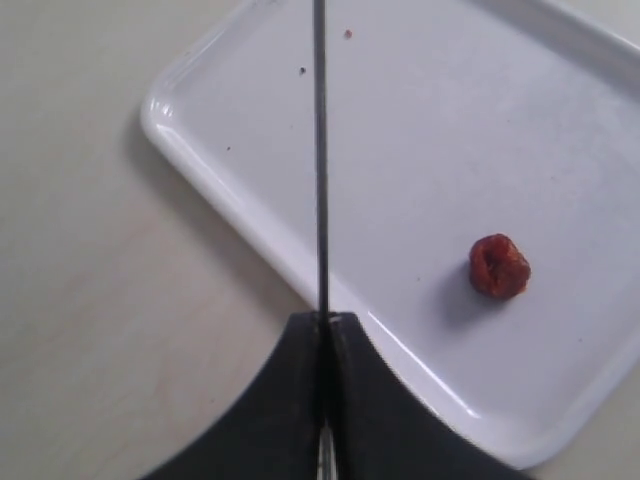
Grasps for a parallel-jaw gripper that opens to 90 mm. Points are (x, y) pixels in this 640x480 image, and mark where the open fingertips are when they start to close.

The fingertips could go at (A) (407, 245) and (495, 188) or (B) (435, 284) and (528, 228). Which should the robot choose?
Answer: B

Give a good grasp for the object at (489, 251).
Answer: [[445, 242], [549, 303]]

